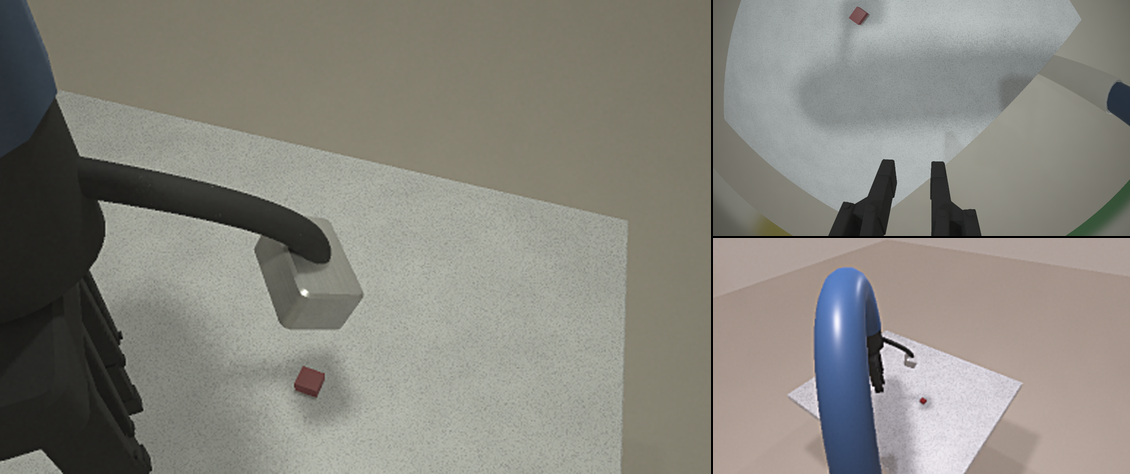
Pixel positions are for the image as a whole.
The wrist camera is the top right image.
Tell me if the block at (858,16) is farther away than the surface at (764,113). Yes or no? no
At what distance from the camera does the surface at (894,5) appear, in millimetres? 225
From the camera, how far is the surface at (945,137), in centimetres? 32
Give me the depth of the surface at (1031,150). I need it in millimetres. 1369
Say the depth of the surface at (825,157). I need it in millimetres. 355
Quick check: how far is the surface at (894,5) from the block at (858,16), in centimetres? 5
